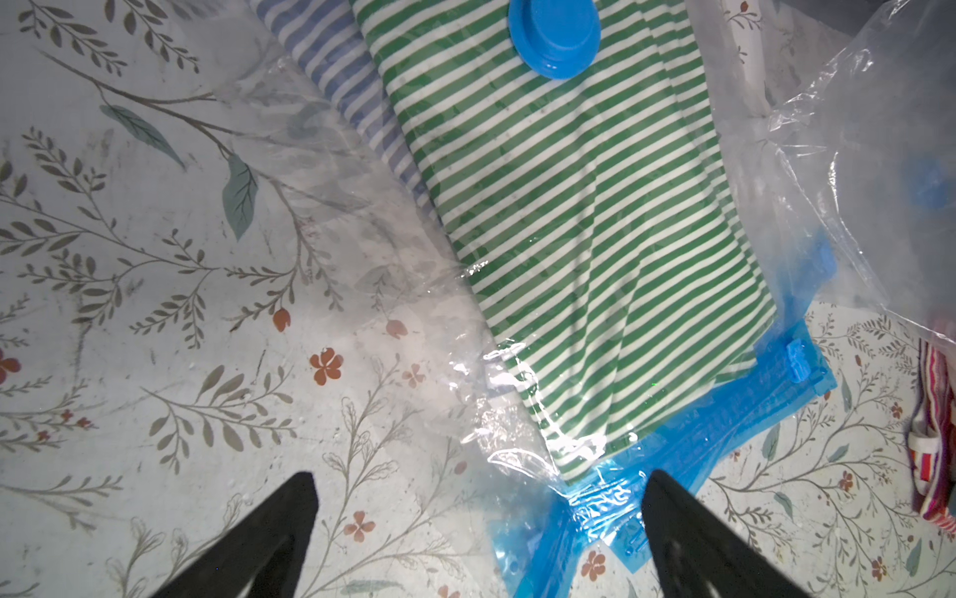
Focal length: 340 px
If you want to line up with the round blue valve near x=555, y=28, is it a left or a right move? Use a full sentence. Relative to the end effector, the round blue valve near x=555, y=28 falls on the right.
If you want to line up with the green-striped garment near x=575, y=177, is it a left or a right move? Use a full sentence. Relative to the end effector, the green-striped garment near x=575, y=177 falls on the right.
In gripper-forward terms, how far away is the round blue valve near x=555, y=28 from the tips? Use a full sentence. Looking down the gripper's axis, the fingertips are behind the round blue valve near x=555, y=28 by 0.152 metres.
Project the fingertip-to-green-striped garment near x=575, y=177 vector onto the approach axis: how long is it? Use a full sentence. The forward offset of the green-striped garment near x=575, y=177 from the gripper's fingertips along the gripper's axis is 0.136 metres.
What's the tool-frame vertical offset between the gripper's line and the round blue valve near x=555, y=28? Use a full sentence. Aligning the fingers with the round blue valve near x=555, y=28, as seen in the wrist camera, takes a vertical move of 0.127 metres up.
